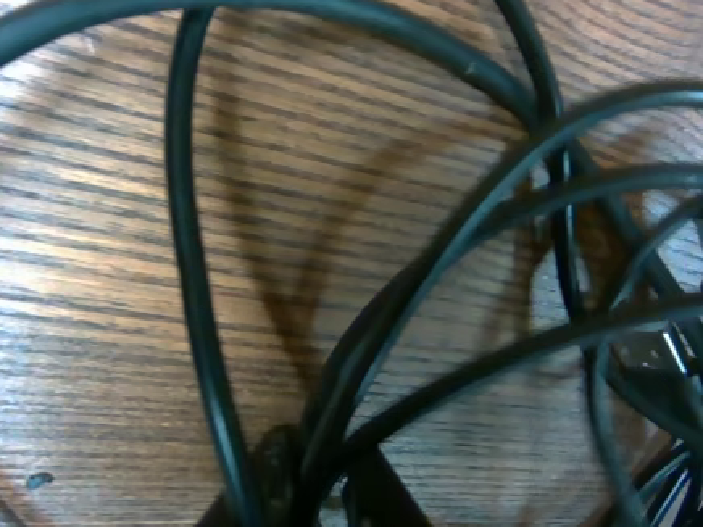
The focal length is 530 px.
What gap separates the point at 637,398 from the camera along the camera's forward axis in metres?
0.12

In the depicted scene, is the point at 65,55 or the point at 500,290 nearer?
the point at 65,55

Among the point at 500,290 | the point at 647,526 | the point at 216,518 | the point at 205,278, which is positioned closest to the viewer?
the point at 216,518

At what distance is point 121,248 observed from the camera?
7.7 centimetres

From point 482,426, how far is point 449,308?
0.03m

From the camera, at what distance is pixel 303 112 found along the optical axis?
0.265 feet

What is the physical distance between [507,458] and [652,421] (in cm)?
3.3

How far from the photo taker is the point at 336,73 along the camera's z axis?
8.1 cm

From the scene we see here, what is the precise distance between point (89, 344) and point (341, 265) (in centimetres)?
4.3

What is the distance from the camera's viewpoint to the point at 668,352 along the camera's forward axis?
0.11m

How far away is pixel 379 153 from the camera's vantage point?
0.09 metres

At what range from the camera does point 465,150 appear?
9.2cm

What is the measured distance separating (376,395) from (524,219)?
4.3 centimetres

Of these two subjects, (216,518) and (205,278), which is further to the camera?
(205,278)

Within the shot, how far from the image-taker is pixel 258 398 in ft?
0.30

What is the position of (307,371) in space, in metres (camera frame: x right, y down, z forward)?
(-0.008, 0.019, 0.094)

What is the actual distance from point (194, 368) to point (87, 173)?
35 mm

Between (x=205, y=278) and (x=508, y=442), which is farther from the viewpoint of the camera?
(x=508, y=442)

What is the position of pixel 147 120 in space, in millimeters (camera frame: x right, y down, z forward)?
(-29, -21, 74)

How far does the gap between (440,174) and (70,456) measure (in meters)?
0.08

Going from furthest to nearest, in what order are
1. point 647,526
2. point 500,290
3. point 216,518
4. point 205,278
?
point 647,526, point 500,290, point 205,278, point 216,518

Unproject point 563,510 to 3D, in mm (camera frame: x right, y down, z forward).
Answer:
(51, 60, 128)

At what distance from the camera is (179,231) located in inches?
3.06
